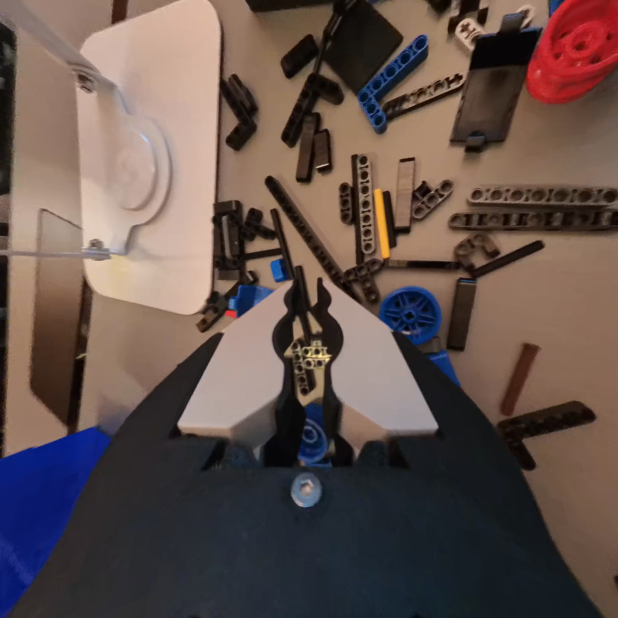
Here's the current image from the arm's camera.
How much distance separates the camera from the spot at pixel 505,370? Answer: 138 millimeters
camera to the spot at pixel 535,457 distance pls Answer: 137 millimeters
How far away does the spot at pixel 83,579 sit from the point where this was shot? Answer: 39 millimeters
